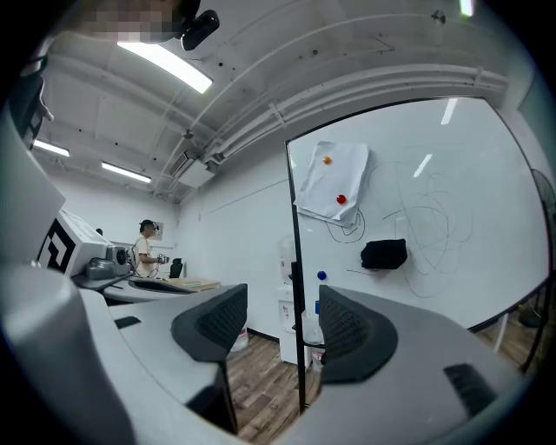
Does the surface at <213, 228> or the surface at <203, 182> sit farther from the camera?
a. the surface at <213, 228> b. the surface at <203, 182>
b.

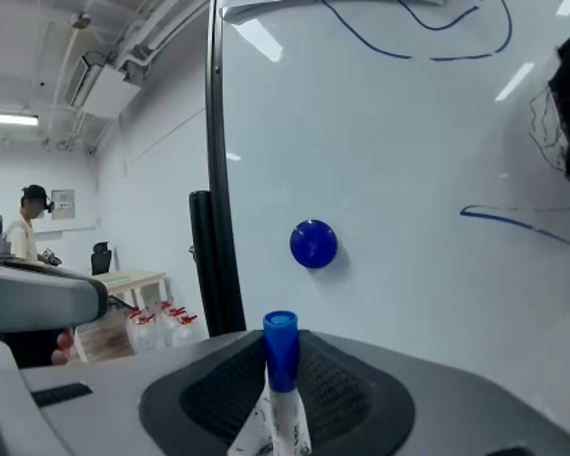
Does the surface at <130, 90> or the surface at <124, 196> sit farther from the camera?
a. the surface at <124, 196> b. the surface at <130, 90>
a.

